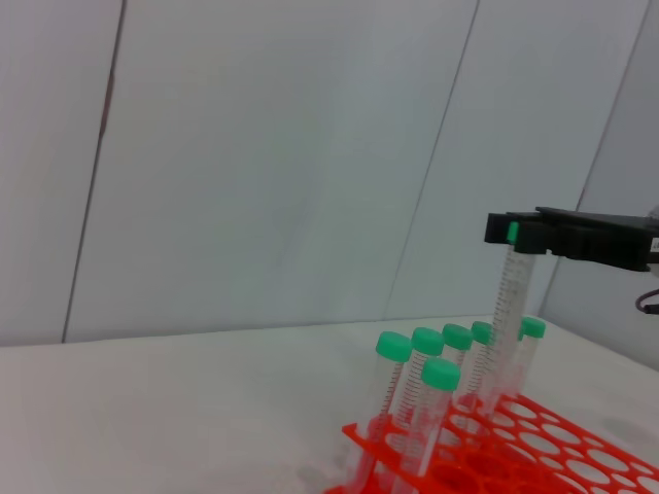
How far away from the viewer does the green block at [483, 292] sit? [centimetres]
not found
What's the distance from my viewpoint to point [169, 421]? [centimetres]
45.0 centimetres
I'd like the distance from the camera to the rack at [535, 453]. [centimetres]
42.9 centimetres
